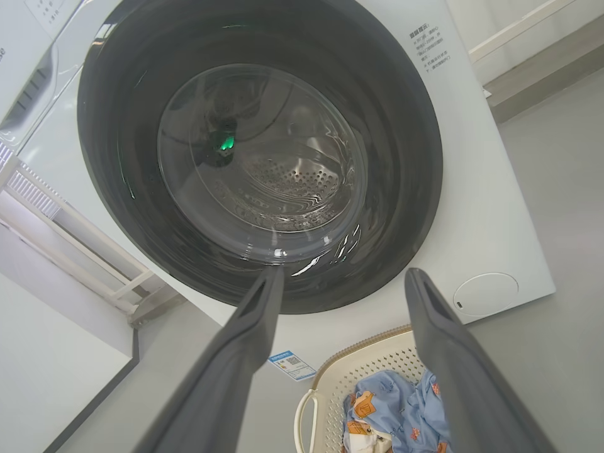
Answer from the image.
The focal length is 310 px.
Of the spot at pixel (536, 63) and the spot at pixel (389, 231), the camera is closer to the spot at pixel (389, 231).
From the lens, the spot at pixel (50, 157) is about 47.3cm away.
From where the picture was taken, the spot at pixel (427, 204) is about 37.9cm away.
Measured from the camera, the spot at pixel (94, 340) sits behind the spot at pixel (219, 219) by 93.9cm.
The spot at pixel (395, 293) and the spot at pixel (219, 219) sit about 32.0cm from each other.
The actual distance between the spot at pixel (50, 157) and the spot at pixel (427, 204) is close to 53.4cm.
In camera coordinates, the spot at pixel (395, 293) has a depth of 52.2cm.
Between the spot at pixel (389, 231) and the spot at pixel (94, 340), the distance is 155.4cm.
